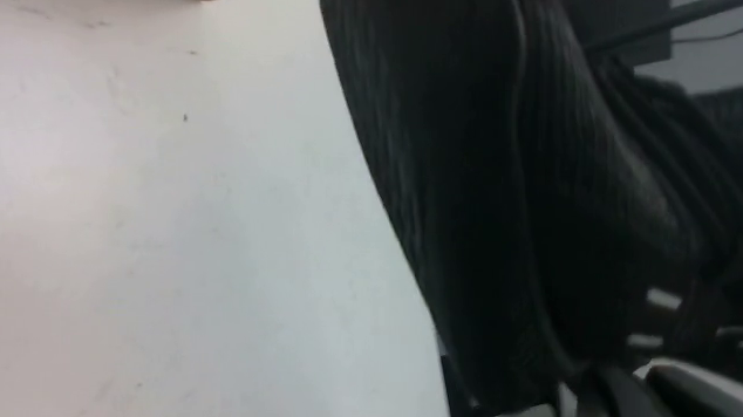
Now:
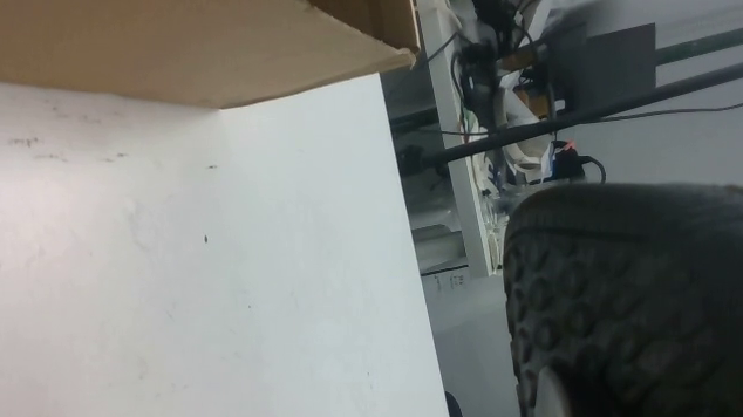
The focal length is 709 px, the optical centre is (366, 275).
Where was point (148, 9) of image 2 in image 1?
out of view
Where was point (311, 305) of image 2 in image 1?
[293, 202]
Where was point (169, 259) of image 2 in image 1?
[149, 127]
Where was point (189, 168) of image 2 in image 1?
[170, 49]
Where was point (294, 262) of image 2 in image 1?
[277, 160]
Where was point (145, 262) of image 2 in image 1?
[125, 125]
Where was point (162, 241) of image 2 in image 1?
[142, 110]
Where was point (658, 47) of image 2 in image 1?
[669, 6]
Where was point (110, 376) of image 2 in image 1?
[90, 217]
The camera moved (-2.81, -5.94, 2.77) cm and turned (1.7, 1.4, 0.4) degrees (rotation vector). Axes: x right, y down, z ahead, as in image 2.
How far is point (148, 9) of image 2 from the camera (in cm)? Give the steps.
Same point in image 1: out of view, so can't triangulate
Depth by eye ~ 22.7 cm
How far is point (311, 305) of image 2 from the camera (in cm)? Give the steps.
Same point in image 1: (293, 202)
Lens distortion: small
With the camera's turn undone = (293, 202) rotated by (-1.7, -1.4, -0.4) degrees = (275, 224)
Shift in y = 224 - 305 = -81 px
Pixels from centre = 224 - 275 = -51 px
Depth = (focal length * move down - pixels from centre * move ahead) / shift = (709 * (-5.94) - (-51) * 2.77) / (-81) = (-4211.46 - (-141.27)) / (-81) = -4070.19 / (-81) = 50.2 cm
